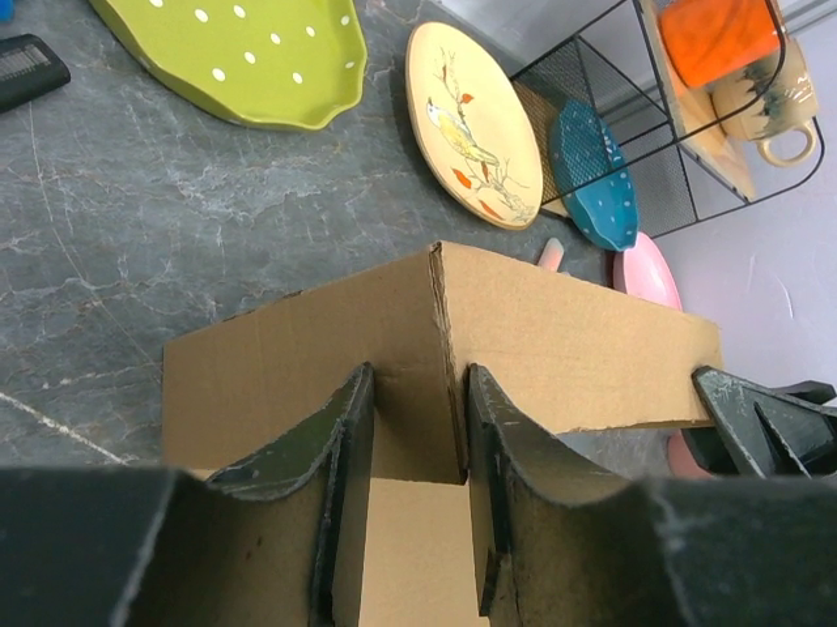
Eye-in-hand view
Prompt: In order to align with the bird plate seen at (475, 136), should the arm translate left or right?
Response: right

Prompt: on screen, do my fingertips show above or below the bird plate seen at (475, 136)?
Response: below

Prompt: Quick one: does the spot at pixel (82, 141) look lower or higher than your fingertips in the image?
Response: higher

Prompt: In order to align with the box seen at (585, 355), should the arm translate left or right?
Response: right

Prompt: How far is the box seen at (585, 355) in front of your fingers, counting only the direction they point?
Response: ~3.1 cm

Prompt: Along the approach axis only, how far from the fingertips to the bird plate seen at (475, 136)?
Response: ~36.8 cm

